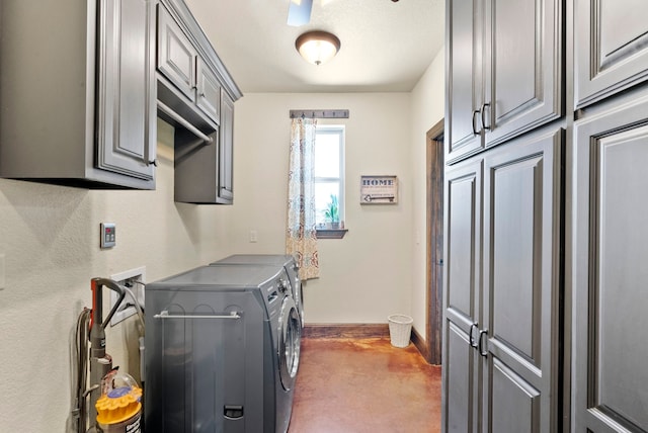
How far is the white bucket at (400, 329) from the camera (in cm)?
311.7
